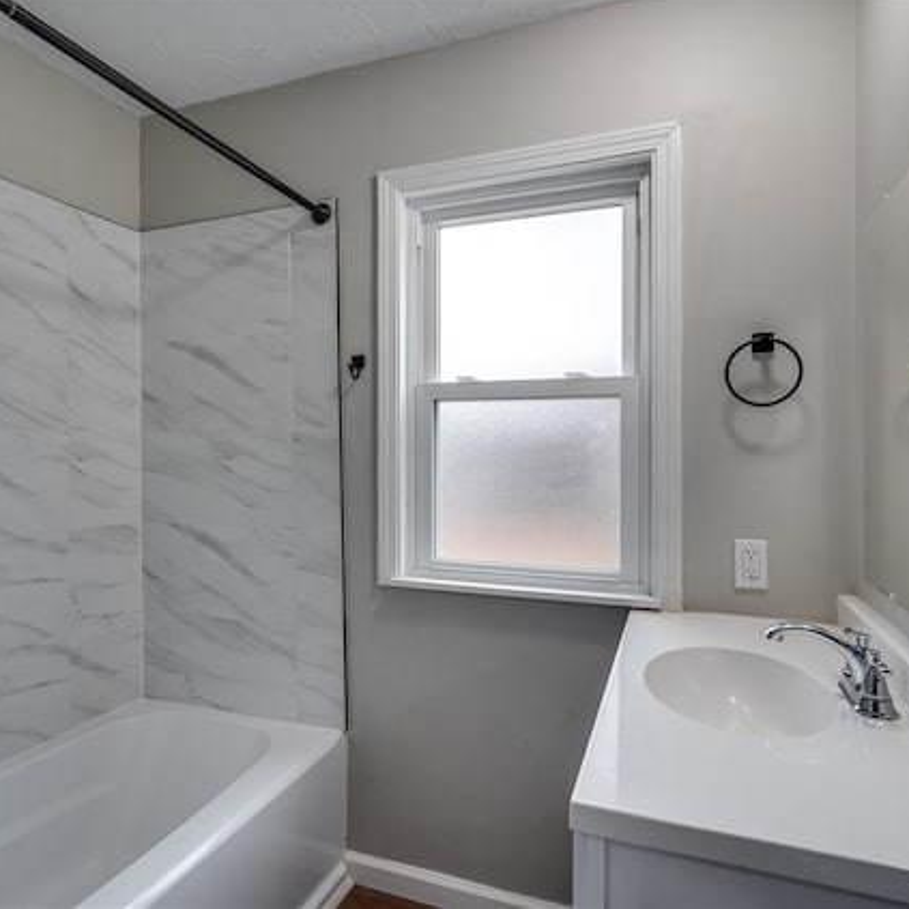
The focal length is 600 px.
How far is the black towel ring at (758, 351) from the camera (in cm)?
149.8
